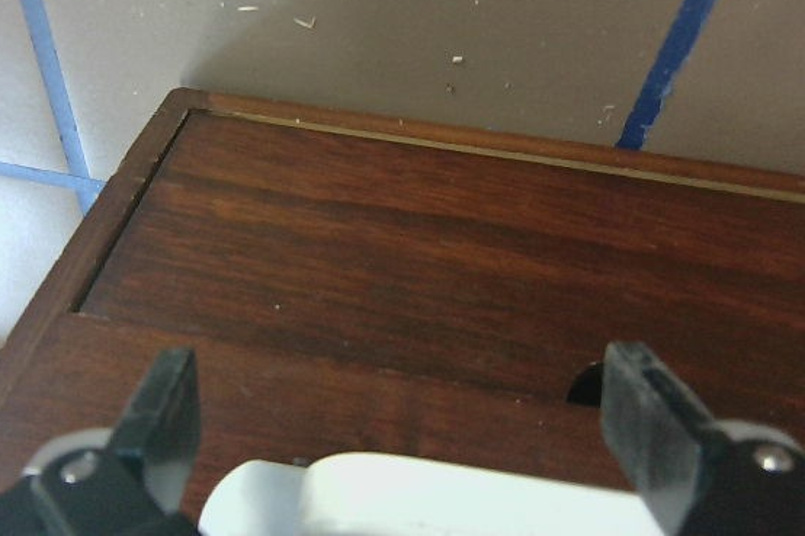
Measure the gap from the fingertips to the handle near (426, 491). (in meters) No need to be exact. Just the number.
0.03
